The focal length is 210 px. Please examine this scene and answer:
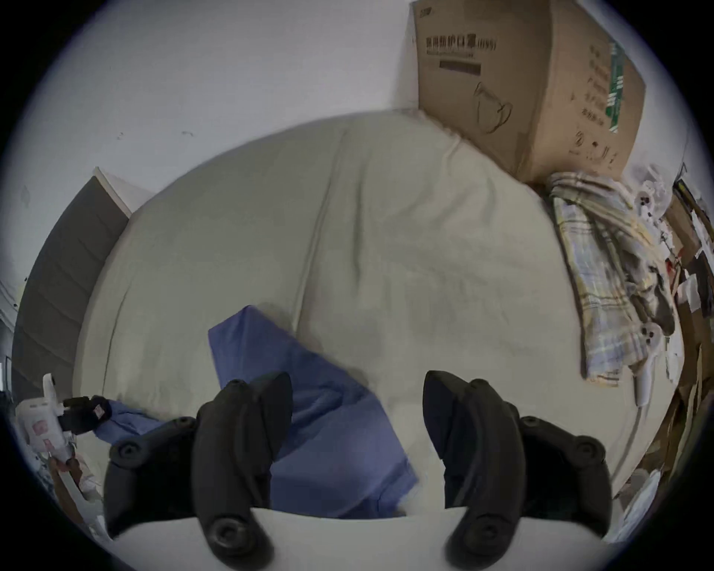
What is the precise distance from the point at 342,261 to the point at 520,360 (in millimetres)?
225

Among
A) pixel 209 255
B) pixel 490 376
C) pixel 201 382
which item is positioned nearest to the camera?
pixel 490 376

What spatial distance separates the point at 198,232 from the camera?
0.336 metres

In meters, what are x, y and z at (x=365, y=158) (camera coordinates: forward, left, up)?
(0.379, -0.017, 0.259)

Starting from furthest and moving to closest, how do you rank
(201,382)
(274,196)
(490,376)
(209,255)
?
(274,196) → (209,255) → (201,382) → (490,376)

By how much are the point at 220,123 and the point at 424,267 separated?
0.914 m

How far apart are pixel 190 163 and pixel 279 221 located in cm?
82.0

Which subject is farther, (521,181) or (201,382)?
(521,181)

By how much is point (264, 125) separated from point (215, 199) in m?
0.465

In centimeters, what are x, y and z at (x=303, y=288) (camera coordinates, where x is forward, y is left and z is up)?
(23.3, 6.0, -0.3)

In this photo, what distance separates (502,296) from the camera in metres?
0.198

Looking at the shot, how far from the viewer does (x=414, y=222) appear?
10.50 inches

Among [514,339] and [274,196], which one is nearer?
[514,339]

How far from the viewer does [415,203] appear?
11.31 inches

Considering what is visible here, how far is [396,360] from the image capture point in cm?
18.2

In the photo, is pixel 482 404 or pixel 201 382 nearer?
pixel 482 404

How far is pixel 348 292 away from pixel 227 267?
0.188 m

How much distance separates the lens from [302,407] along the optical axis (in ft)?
0.520

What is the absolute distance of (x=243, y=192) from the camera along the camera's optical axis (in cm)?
38.3

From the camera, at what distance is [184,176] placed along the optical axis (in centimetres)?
60.4

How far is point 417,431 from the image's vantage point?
0.485 feet

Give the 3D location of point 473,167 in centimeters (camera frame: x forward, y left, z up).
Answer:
(33.7, -23.1, 23.7)

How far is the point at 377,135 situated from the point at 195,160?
2.594 feet
